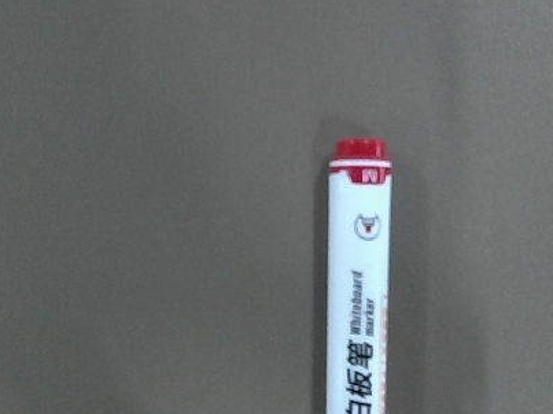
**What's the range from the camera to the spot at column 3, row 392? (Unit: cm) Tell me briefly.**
The camera sees the spot at column 3, row 392 at a depth of 17.2 centimeters.

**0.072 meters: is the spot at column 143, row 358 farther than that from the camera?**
yes

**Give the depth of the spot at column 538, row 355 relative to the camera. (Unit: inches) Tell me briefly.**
The distance from the camera to the spot at column 538, row 355 is 6.4 inches.

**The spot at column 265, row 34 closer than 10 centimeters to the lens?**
no

